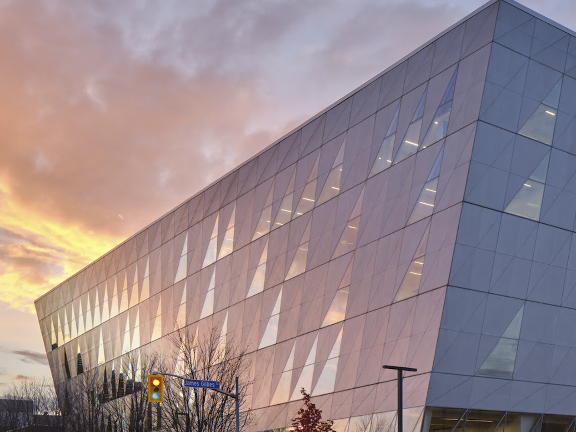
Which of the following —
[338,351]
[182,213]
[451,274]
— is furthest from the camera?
[182,213]

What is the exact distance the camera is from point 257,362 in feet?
190

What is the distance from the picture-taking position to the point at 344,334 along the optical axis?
155ft

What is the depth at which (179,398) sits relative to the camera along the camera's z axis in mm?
55236

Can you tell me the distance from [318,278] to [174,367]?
20761 millimetres

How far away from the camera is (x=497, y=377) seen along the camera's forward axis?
135 feet

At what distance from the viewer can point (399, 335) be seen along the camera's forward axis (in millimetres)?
42035

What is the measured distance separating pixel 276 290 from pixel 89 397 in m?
27.3

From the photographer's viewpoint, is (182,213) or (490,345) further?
(182,213)

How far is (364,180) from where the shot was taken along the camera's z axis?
49.2m

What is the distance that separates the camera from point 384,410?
135ft

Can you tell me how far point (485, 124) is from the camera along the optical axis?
40.6 m

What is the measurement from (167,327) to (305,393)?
3916 cm

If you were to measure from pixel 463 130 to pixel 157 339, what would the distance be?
44.3m

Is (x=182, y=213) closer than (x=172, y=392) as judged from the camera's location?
No

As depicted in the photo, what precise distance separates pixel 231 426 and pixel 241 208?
18.3 metres

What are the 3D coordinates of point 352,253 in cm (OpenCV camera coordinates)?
(374, 219, 4862)

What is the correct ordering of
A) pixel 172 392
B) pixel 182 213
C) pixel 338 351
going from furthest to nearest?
pixel 182 213 > pixel 172 392 > pixel 338 351

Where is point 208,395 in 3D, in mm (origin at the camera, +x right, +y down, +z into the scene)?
(-4963, 11386, 54043)

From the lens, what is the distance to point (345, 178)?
51619 millimetres

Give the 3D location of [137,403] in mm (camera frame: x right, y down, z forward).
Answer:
(-11575, 14453, 66132)

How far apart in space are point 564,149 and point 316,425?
63.4ft

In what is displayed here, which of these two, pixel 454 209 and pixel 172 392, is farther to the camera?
pixel 172 392
